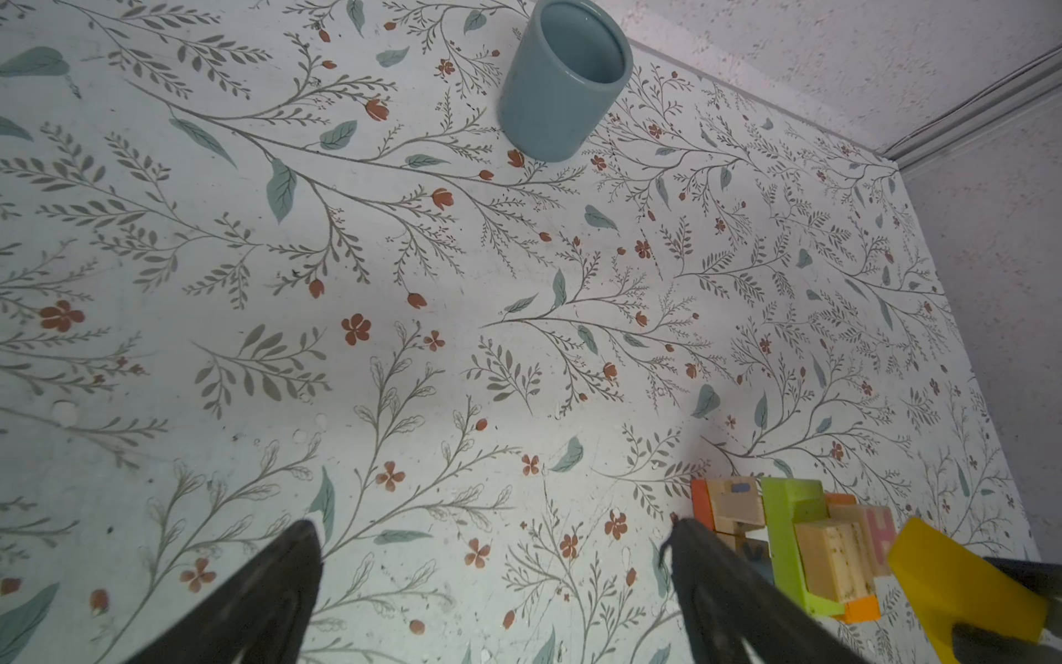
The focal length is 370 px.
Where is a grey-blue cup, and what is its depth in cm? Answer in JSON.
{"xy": [543, 130], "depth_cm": 26.9}
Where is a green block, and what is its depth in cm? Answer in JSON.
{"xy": [794, 501], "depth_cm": 19.8}
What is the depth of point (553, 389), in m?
0.25
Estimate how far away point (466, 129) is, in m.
0.29
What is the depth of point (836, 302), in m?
0.40
